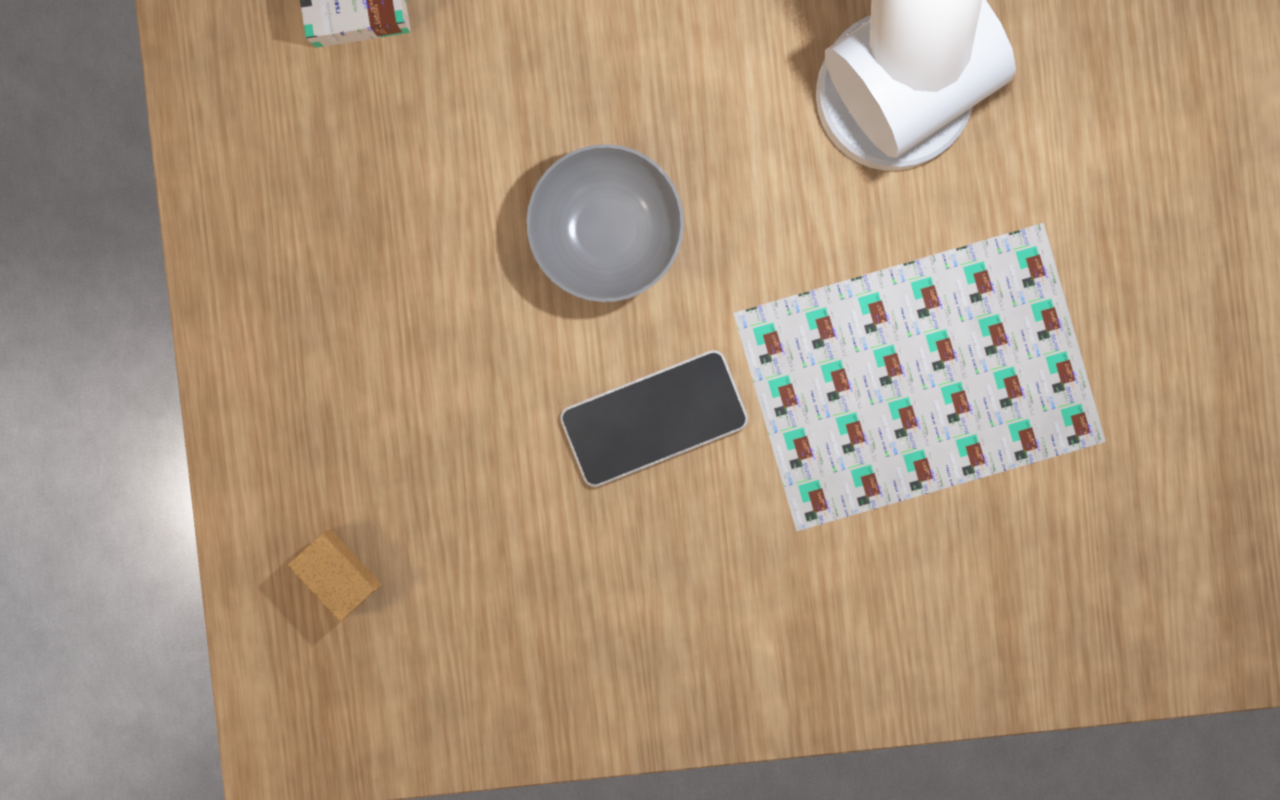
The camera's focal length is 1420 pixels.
Query: Can you estimate how far the phone at (x=654, y=418) is from the box at (x=334, y=574)? Reply in plain English.
Result: It comes to 1.1 feet.
Query: Give me the range from the camera to the phone at (x=654, y=418). Reply in plain English.
Result: Estimated at 4.3 feet.
Query: Give me the depth of the bowl at (x=605, y=223). Reply in plain English.
Result: I'd say 4.3 feet.
Query: What distance separates the box at (x=334, y=574) from the camera? Reply in plain English.
Result: It's 4.2 feet away.
Query: From the camera, how far is point (x=950, y=670)? Reply in plain English.
Result: I'd say 4.3 feet.
Query: Along the viewing direction, how far away is point (x=494, y=327)? Reply in plain English.
Result: 4.3 feet from the camera.
